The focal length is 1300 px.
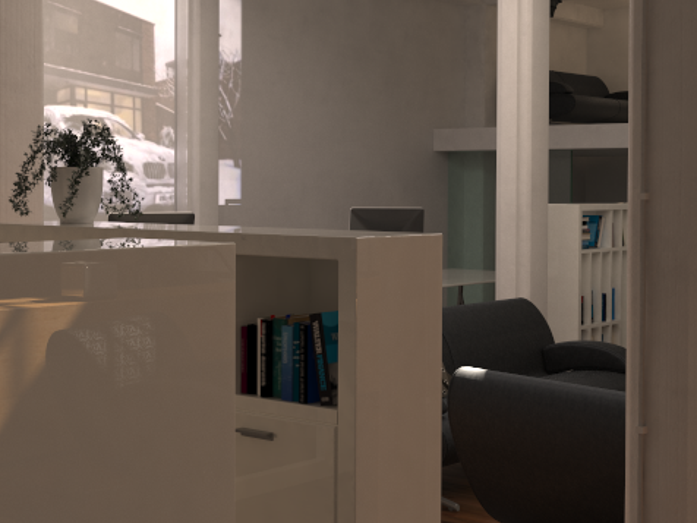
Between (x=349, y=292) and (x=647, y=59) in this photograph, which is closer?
(x=349, y=292)

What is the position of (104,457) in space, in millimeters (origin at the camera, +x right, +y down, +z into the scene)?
(-723, 581, 3863)

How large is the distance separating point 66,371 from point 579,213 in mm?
10430

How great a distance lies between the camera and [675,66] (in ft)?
17.0

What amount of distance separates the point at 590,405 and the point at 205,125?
417 inches

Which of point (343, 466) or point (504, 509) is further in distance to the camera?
point (504, 509)

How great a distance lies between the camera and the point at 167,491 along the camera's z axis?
13.3 ft

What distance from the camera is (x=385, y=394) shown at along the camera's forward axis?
4.91 meters

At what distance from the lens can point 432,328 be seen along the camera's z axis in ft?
16.8

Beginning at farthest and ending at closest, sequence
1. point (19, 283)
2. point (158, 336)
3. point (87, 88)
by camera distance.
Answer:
point (87, 88) → point (158, 336) → point (19, 283)

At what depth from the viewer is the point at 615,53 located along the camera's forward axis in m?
23.7

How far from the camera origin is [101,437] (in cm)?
385

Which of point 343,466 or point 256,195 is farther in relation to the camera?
point 256,195

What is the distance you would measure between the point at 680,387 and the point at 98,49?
11234 mm

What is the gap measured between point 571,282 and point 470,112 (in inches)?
307

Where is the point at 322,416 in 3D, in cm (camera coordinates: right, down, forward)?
(-10, 58, 487)

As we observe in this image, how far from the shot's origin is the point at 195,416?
414cm

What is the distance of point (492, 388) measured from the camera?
6.71 m

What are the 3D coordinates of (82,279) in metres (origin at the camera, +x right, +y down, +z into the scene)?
(-0.77, 0.05, 3.77)

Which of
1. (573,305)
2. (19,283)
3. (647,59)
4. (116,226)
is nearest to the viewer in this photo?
(19,283)

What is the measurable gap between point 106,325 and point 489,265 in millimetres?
16764

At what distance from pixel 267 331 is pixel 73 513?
144cm

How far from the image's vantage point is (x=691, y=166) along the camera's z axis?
517cm
